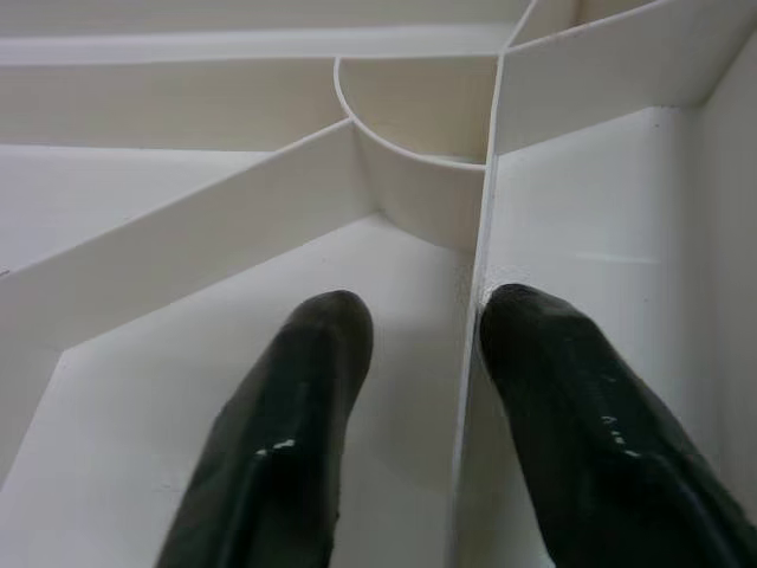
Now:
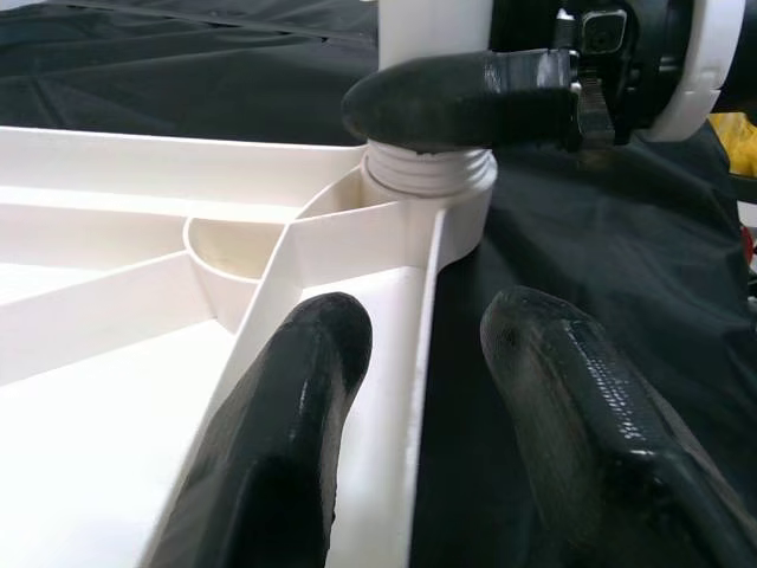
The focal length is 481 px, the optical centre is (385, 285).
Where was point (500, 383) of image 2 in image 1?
on the gripper
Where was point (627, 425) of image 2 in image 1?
on the gripper
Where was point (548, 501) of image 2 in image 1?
on the gripper
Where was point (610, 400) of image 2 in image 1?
on the gripper
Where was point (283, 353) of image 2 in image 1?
on the gripper
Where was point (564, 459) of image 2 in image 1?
on the gripper
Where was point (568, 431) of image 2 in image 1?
on the gripper
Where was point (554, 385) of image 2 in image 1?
on the gripper
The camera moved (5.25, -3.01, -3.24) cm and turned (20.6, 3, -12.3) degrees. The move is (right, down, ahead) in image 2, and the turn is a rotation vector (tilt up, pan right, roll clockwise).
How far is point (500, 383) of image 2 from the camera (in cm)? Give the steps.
In image 1: it moves with the camera, so can't triangulate
Depth ≈ 9.2 cm
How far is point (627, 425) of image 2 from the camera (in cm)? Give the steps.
In image 1: it moves with the camera, so can't triangulate
Depth ≈ 5.8 cm
